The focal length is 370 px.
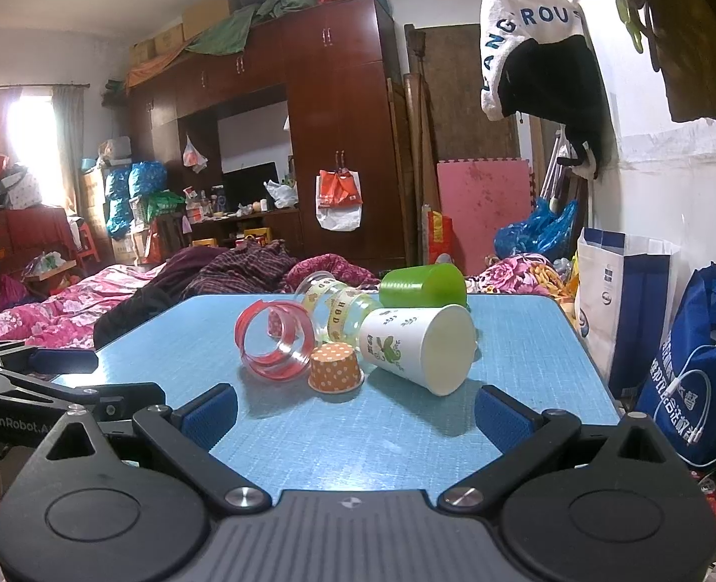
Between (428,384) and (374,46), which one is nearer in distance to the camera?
(428,384)

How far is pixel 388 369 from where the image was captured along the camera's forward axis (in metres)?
0.301

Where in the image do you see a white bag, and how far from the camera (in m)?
(622,291), 0.620 m

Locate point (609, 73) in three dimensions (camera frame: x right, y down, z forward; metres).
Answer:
(0.857, -0.752, 0.897)

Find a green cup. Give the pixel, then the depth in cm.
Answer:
[424,280], 37.8 cm

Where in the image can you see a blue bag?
(702, 366)

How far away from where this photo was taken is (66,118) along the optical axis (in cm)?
276.5

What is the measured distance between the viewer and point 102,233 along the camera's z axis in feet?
10.184

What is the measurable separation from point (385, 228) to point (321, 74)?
125.8 centimetres

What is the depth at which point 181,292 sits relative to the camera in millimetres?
1289

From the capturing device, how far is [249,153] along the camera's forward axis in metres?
3.311

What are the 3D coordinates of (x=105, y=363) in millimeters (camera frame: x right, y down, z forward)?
(-318, 88, 385)

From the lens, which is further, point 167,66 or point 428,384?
point 167,66

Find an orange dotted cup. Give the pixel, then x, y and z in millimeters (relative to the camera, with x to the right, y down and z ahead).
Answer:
[335,368], at (-18, 63, 300)

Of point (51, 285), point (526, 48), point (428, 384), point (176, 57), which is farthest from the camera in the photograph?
point (176, 57)

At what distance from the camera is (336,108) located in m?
2.461

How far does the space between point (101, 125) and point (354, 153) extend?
10.173 ft

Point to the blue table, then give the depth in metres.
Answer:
[362,441], 0.241 metres

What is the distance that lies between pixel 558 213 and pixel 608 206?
45.9 cm

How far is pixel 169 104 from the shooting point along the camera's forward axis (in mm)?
2929

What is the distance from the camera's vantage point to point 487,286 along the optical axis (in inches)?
48.63

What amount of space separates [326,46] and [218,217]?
5.740 ft
